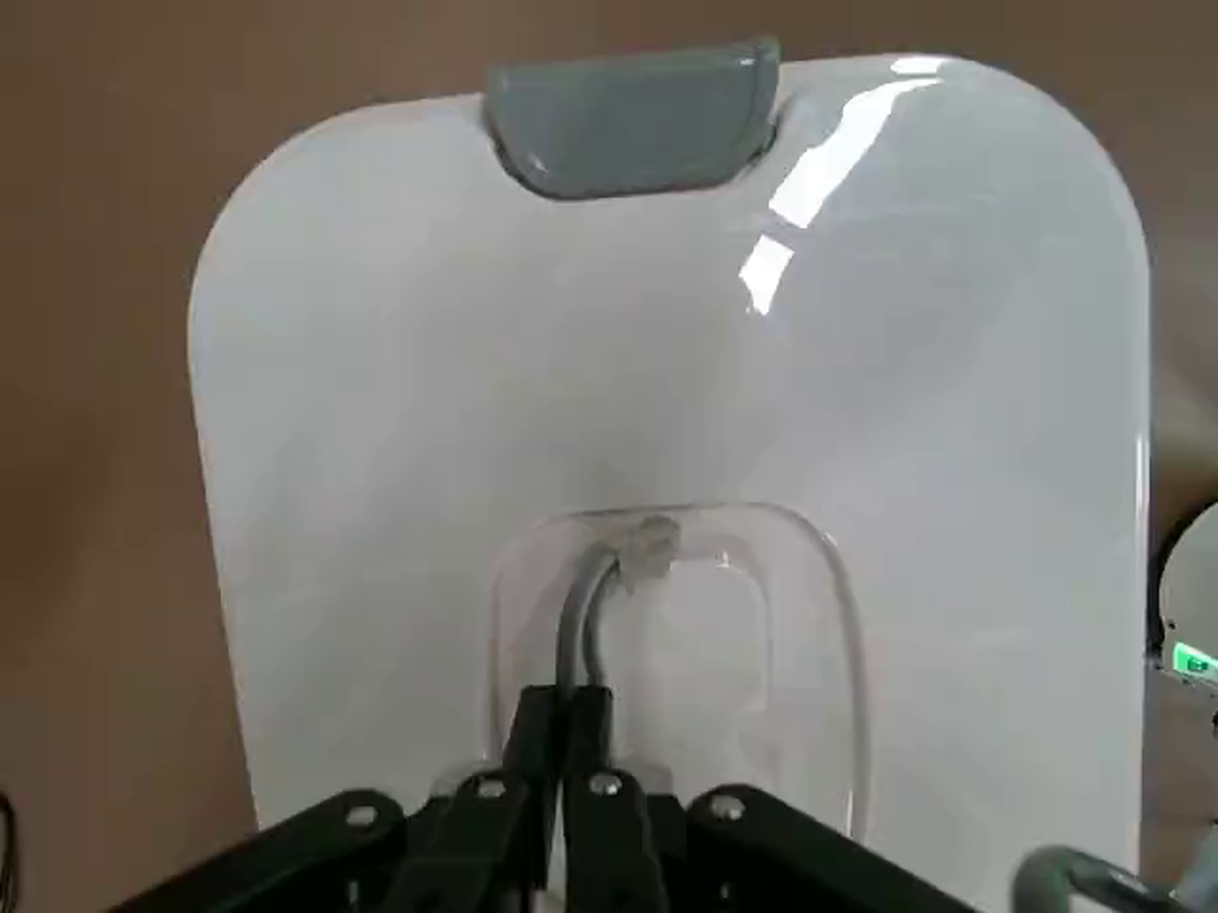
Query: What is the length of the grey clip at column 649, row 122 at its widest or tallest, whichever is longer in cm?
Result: 5.8 cm
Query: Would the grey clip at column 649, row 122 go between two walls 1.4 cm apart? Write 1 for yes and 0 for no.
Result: 0
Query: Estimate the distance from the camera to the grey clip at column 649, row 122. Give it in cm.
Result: 15.5 cm
